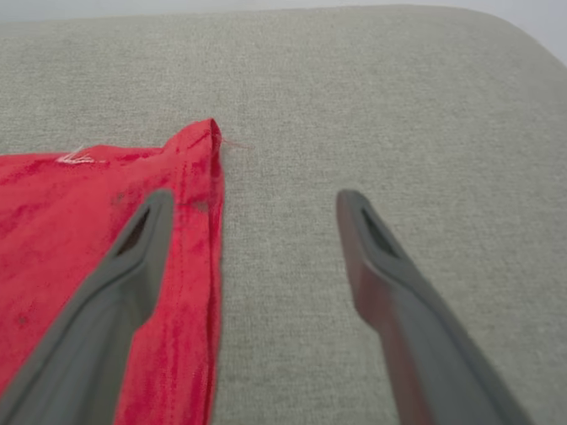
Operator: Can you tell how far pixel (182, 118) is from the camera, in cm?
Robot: approx. 24.2 cm
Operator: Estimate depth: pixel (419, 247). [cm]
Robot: approx. 19.4 cm
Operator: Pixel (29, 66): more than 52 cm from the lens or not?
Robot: no
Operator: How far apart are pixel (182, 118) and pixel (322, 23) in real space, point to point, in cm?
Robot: approx. 16.6 cm
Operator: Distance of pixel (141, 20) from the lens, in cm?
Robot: approx. 34.8 cm
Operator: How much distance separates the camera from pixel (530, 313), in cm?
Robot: approx. 18.0 cm
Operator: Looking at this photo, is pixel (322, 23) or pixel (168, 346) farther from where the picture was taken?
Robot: pixel (322, 23)
